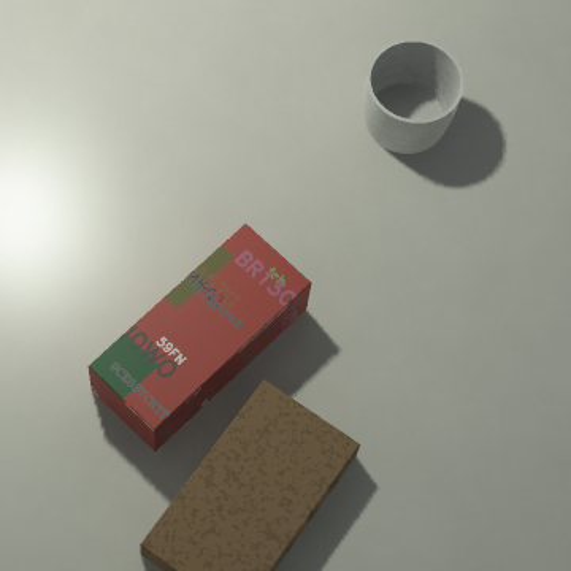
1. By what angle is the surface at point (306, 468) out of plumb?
90 deg
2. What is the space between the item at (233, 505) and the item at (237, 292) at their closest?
2.2 cm
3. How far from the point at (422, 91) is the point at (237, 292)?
24.8 cm
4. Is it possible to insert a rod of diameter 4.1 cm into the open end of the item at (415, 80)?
yes
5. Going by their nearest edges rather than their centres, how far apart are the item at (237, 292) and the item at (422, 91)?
13.5 cm
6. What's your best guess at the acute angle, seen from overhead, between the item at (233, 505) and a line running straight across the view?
56 deg
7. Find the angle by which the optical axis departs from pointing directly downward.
23 deg
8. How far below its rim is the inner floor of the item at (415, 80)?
5.5 cm
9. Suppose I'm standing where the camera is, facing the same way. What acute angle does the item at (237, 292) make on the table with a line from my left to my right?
46 deg
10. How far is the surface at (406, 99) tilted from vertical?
90 deg
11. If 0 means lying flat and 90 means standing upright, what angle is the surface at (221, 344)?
0 deg
